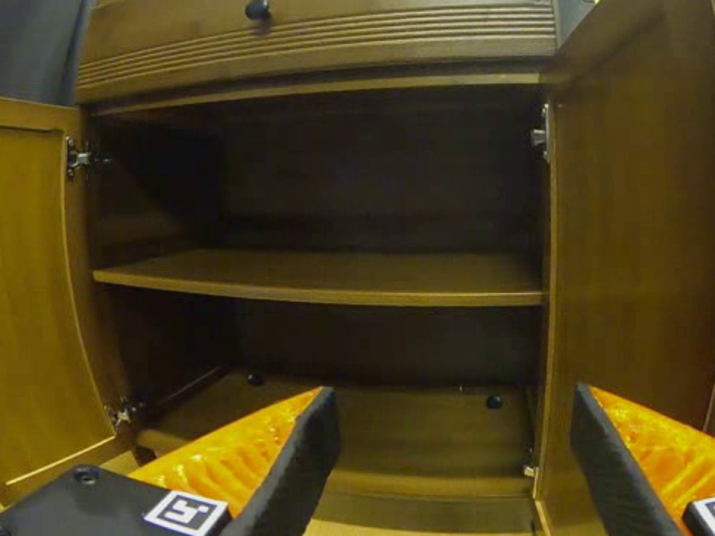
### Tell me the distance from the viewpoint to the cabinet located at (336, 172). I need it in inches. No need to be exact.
34 in.

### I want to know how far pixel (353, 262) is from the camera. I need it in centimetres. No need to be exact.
65 cm.

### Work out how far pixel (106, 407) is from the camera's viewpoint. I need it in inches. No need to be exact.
23 in.

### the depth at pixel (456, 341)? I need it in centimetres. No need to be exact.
87 cm.

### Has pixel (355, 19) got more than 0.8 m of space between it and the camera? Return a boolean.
False

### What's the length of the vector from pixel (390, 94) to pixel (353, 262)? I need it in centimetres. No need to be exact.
28 cm.

